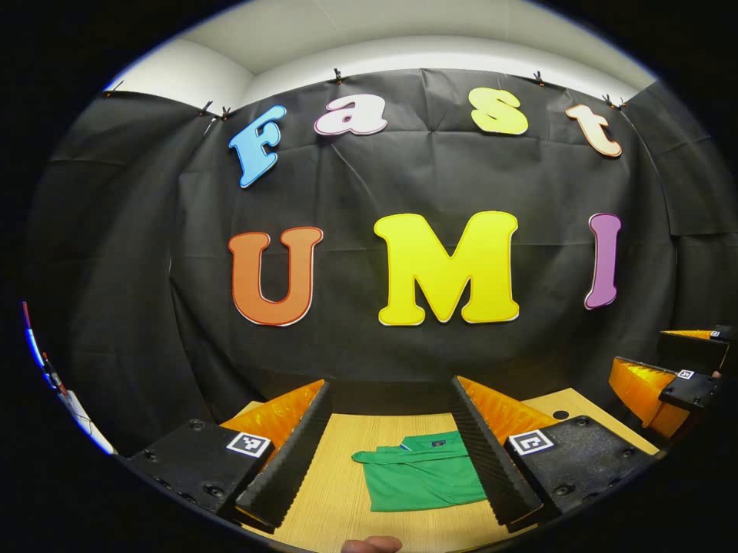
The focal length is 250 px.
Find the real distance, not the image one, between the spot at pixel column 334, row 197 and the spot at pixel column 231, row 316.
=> Estimated: 19.0 in.
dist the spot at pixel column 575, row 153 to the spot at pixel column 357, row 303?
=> Around 31.0 in, point to point.
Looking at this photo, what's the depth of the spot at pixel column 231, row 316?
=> The depth is 25.1 in.
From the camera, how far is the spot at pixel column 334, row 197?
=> Close to 23.8 in.
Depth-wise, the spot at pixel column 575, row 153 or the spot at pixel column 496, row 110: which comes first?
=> The spot at pixel column 575, row 153 sits closer.
